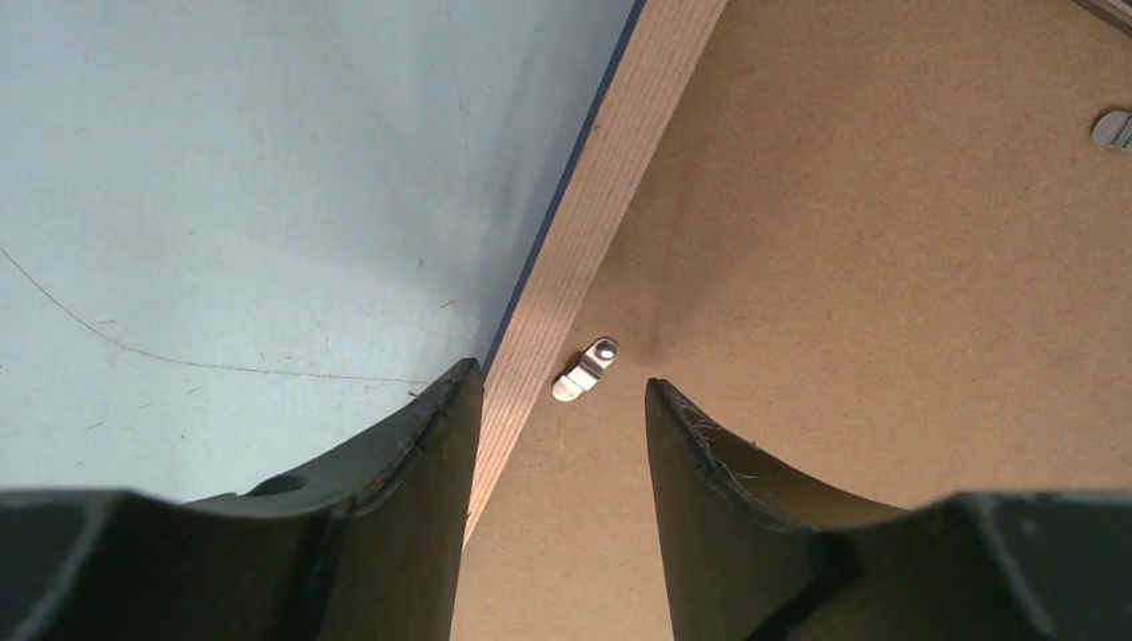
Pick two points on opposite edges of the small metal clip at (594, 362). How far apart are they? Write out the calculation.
Actual span ≈ 2.5 cm
Endpoints: (559, 400), (615, 341)
Span in the image = sqrt((615 - 559)^2 + (400 - 341)^2) = 81 px
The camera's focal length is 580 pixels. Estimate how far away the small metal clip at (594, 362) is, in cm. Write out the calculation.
Depth = focal length * actual span / span in the image = 580 * 2.5 / 81 = 17.9 cm
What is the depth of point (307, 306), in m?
0.158
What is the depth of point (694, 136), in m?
0.140
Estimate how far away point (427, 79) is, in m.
0.132
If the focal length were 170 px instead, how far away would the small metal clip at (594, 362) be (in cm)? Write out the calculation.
Depth = focal length * actual span / span in the image = 170 * 2.5 / 81 = 5.2 cm
